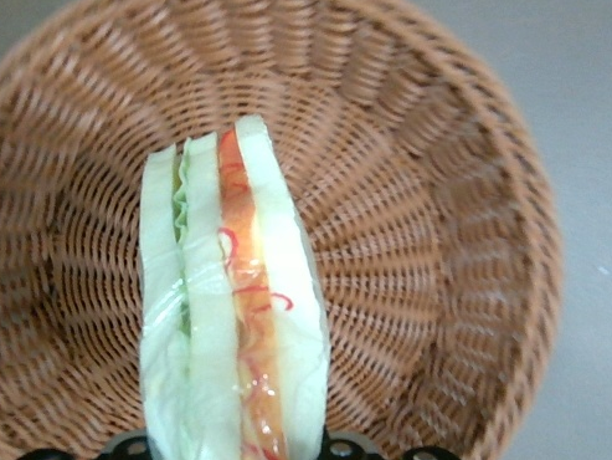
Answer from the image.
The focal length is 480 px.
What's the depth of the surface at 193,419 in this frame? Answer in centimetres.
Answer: 11 cm
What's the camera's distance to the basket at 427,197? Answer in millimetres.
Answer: 258 mm
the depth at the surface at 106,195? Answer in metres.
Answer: 0.25 m
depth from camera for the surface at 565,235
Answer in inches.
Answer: 11 in
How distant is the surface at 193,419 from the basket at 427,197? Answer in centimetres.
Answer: 18 cm
